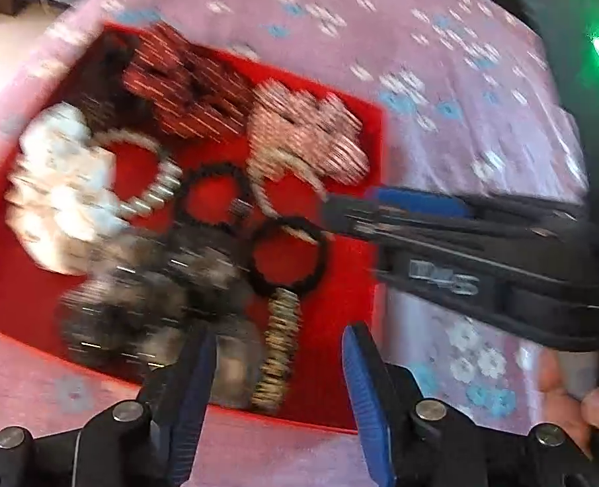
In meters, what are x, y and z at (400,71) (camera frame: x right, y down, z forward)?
(0.110, -0.183, 0.399)

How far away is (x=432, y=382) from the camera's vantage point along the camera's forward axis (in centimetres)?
25.3

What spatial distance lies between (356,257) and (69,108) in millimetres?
199

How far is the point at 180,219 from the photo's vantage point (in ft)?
0.779

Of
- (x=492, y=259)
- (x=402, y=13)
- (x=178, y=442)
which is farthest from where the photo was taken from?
(x=402, y=13)

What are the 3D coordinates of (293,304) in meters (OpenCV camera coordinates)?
(-0.003, 0.031, 0.204)

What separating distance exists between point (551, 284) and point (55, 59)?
0.347m

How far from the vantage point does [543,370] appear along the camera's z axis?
0.137 m

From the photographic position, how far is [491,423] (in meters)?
0.253

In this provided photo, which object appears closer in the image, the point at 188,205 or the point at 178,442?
the point at 178,442

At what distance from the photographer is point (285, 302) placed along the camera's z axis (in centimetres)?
20.4

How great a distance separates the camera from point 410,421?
7.8cm

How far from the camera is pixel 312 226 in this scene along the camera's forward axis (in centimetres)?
26.2

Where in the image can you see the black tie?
[287, 253]

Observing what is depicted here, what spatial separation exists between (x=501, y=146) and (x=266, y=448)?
1.260 feet

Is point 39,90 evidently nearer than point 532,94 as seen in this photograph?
Yes

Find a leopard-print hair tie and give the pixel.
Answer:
(276, 355)

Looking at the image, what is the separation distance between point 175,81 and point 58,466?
0.714ft

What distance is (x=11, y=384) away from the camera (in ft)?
0.547
